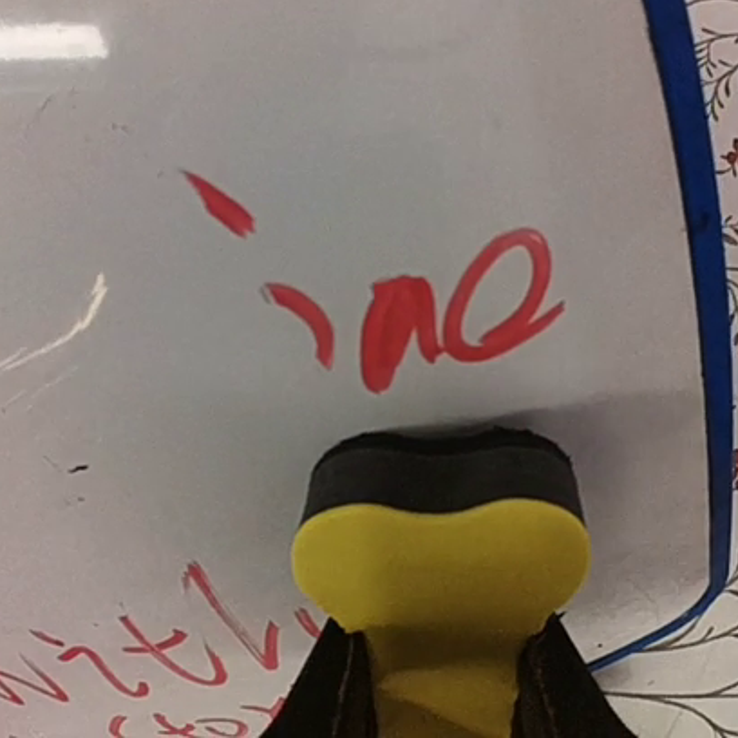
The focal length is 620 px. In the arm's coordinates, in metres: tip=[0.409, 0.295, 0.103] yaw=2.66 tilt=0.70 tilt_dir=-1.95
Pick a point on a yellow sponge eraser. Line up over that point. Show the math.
Yellow sponge eraser: pixel (442, 565)
Where the gripper would land: (443, 617)
Gap right in the image ≈ 0.003 m
Gap up in the image ≈ 0.014 m
Image right, in the arm's axes = (cos(yaw), sin(yaw)) = (cos(2.66), sin(2.66)) = (-0.886, 0.463)
Image up, in the arm's axes = (-sin(yaw), cos(yaw)) = (-0.463, -0.886)
Move = gap right × image right + gap up × image up = 0.003 × (-0.886, 0.463) + 0.014 × (-0.463, -0.886) = (-0.009, -0.011) m
New position = tip + move = (0.409, 0.295) + (-0.009, -0.011) = (0.400, 0.284) m
Distance to move = √((-0.009)² + (-0.011)²) = 0.014 m
Already lined up (within 0.02 m)? 0.014 < 0.02, so yes
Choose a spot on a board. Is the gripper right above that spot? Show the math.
Board: pixel (272, 141)
Where the gripper would land: (443, 617)
Gap right in the image ≈ -0.013 m
Gap up in the image ≈ 0.060 m
Image right, in the arm's axes = (cos(yaw), sin(yaw)) = (cos(2.66), sin(2.66)) = (-0.886, 0.463)
Image up, in the arm's axes = (-sin(yaw), cos(yaw)) = (-0.463, -0.886)
Move = gap right × image right + gap up × image up = -0.013 × (-0.886, 0.463) + 0.060 × (-0.463, -0.886) = (-0.016, -0.059) m
New position = tip + move = (0.409, 0.295) + (-0.016, -0.059) = (0.393, 0.236) m
Distance to move = √((-0.016)² + (-0.059)²) = 0.061 m
Lined up (within 0.02 m)? 0.061 ≥ 0.02, so no
